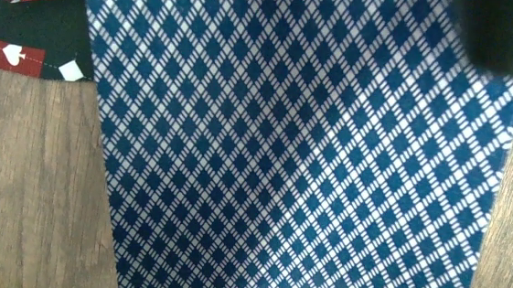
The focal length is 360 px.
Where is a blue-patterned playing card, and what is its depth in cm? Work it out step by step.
Position in the image: (307, 141)
Edges: (104, 154), (504, 154)
Size in pixels = 504 - 104 = 400 px
True size ≈ 6.1 cm
Depth = focal length × true size / size in pixels = 360 × 6.1 / 400 = 5.5 cm
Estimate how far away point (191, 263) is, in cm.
6.4
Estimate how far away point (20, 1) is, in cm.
21.6
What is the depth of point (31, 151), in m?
0.225
